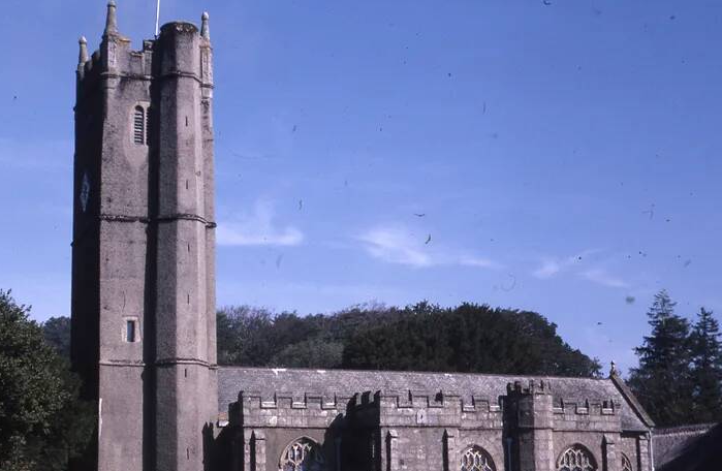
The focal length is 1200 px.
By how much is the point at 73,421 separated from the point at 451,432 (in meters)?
12.6

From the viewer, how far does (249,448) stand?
40.2m

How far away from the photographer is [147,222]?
42.8 meters

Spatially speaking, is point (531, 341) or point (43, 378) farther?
point (531, 341)

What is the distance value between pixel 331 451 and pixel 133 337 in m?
7.94

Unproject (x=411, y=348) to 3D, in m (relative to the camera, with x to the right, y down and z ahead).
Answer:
(2.85, 6.37, 67.46)

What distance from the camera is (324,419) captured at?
42.0 m

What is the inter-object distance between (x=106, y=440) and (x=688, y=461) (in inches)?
1031

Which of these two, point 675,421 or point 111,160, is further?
point 675,421

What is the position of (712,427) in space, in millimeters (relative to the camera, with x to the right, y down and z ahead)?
(15854, 8650, 53849)

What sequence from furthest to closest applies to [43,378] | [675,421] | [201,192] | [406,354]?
[675,421], [406,354], [201,192], [43,378]

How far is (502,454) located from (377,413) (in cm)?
506

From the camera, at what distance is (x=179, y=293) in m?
41.9

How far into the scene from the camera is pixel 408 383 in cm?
4803

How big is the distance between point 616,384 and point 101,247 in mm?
23953

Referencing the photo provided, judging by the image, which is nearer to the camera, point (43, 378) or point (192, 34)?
point (43, 378)

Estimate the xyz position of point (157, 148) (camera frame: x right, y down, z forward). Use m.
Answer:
(-7.33, -3.15, 43.31)

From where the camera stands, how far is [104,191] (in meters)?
42.6

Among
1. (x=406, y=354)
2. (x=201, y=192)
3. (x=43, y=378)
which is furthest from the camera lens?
(x=406, y=354)

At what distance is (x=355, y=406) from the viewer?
139 ft

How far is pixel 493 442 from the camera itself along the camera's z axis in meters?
42.3

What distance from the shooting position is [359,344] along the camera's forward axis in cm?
6838

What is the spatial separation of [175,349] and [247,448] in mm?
4296
